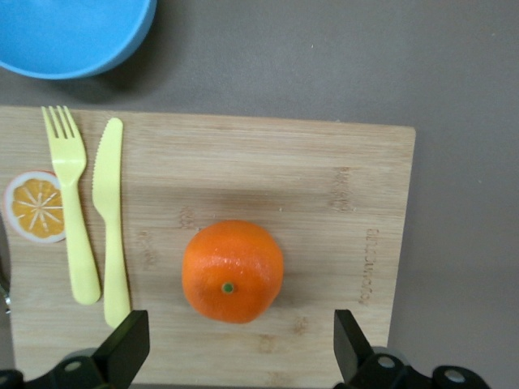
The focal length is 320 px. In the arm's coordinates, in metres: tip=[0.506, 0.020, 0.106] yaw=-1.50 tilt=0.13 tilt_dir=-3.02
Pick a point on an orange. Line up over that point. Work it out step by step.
Orange: at (232, 271)
Going straight down, the gripper lands at: (245, 280)
Error right in the image ≈ -0.009 m
Error up in the image ≈ 0.006 m
Image right, in the arm's axes = (cos(yaw), sin(yaw)) = (cos(-1.50), sin(-1.50)) = (0.071, -0.997)
Image up, in the arm's axes = (-sin(yaw), cos(yaw)) = (0.997, 0.071)
Move = error right × image right + error up × image up = -0.009 × (0.071, -0.997) + 0.006 × (0.997, 0.071) = (0.005, 0.009) m
Target = tip + move = (0.506, 0.020) + (0.005, 0.009) = (0.511, 0.029) m
Distance to move = √(0.005² + 0.009²) = 0.010 m
Lined up to begin with (within 0.02 m)? 0.010 < 0.02, so yes
